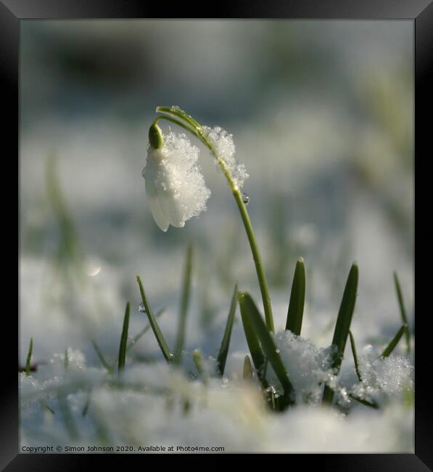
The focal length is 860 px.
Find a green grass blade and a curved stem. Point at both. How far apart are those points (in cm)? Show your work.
Green grass blade: pixel (343, 326), depth ≈ 19.6 cm
Curved stem: pixel (236, 198), depth ≈ 20.0 cm
Difference in the image plane ≈ 3.8 cm
Depth difference = 20.0 − 19.6 = 0.4 cm
Straight-line distance = √(difference in the image plane² + depth difference²) = √(3.8² + 0.4²) = 3.8 cm
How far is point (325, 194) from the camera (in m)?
0.259
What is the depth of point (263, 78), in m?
0.262
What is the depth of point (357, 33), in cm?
22.2
